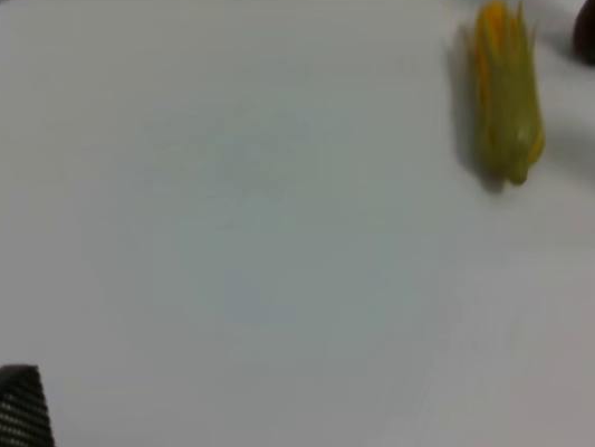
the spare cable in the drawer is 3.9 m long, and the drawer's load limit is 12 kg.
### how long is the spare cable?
the spare cable is 3.9 m long.

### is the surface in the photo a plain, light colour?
yes, it's a plain, light colour.

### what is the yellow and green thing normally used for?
eating, or pretend food if it's a toy

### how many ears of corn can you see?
there is one ear of corn.

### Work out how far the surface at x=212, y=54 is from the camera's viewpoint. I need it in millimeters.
Approx. 616 mm.

